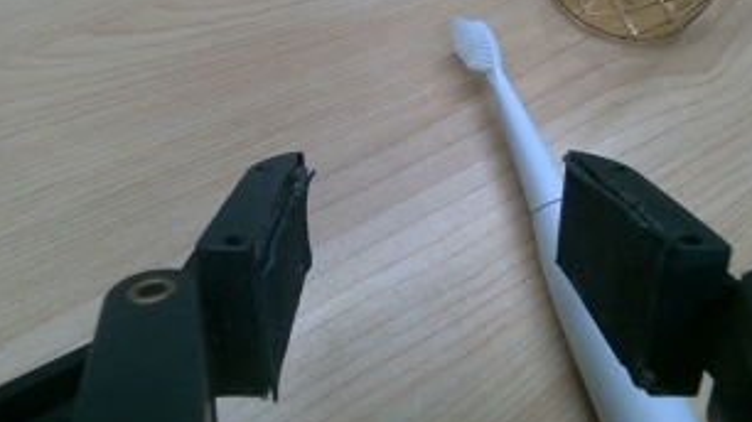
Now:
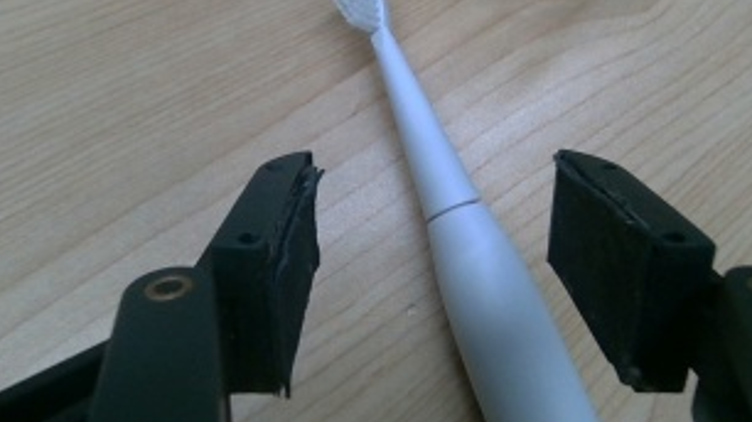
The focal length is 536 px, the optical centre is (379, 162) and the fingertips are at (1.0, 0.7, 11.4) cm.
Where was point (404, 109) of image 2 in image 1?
[515, 130]
